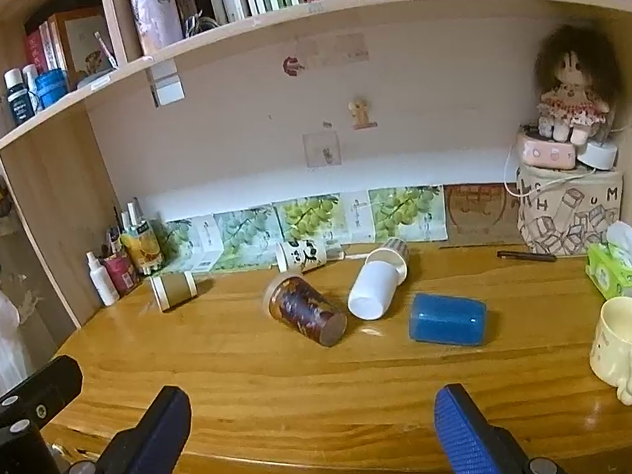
With the gripper opened to 4 in, will the printed brown plastic cup at (292,301) fit between the fingers? (Y/N)
Y
How far from the doll at (576,70) is the printed brown plastic cup at (292,301)?
24 in
Whats the length of the printed brown plastic cup at (292,301)
5 in
